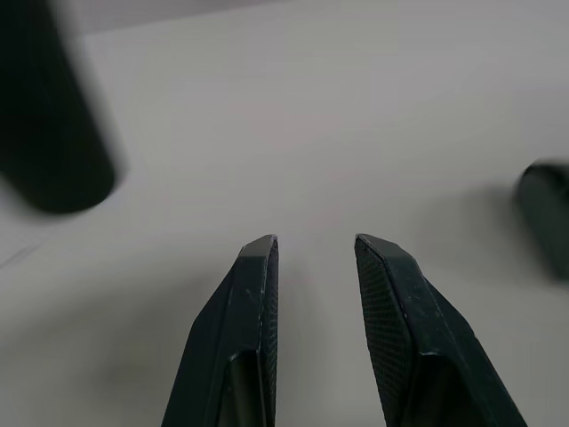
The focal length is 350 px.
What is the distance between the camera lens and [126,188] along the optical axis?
197 mm

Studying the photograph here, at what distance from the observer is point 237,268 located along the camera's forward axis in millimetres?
76

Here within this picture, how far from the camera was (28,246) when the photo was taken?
0.169 meters

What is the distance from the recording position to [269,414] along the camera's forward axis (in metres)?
0.067

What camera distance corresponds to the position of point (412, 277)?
7.1 centimetres

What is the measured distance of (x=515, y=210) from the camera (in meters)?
0.169

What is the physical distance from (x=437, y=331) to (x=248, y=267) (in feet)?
0.128

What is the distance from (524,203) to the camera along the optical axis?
0.545ft

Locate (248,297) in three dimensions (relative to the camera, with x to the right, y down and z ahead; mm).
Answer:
(-7, 16, 69)

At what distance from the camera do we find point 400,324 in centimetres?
6.3

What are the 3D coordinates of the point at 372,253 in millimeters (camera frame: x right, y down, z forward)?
(21, 9, 83)

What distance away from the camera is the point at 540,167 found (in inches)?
6.16

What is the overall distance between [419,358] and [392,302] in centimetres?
1.2

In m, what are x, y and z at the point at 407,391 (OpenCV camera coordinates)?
(0.022, 0.032, 0.062)

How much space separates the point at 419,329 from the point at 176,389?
42 mm
